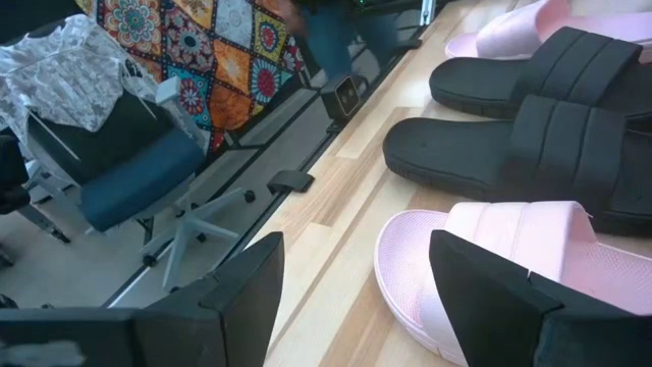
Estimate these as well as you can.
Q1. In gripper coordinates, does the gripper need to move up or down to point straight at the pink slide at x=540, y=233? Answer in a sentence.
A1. To aim directly at the pink slide at x=540, y=233, the end effector must shift, in its own frame, down.

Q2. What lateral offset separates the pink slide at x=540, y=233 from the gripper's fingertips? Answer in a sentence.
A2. I need to move sideways to line up with the pink slide at x=540, y=233, and the move is 10.9 cm right.

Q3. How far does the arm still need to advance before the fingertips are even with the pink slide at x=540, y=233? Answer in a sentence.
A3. In the gripper's forward direction, the gap from the tips to the pink slide at x=540, y=233 measures 6.7 cm.

